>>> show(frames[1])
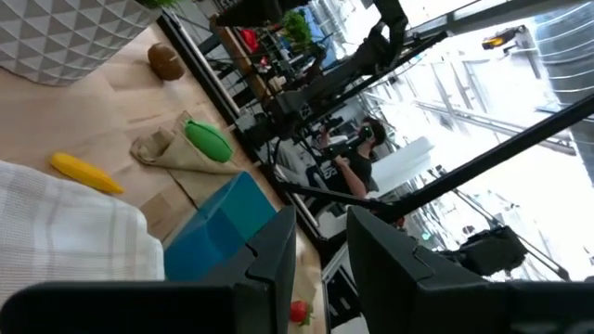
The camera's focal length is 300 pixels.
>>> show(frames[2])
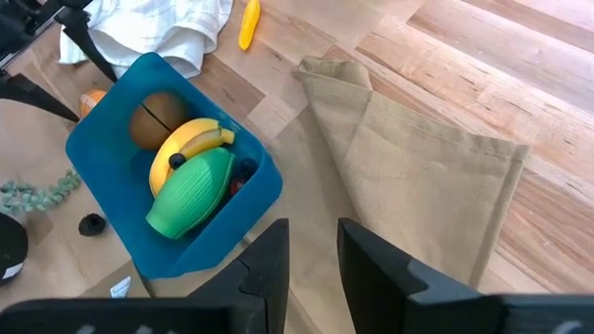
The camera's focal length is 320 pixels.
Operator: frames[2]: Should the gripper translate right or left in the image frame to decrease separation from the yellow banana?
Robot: left
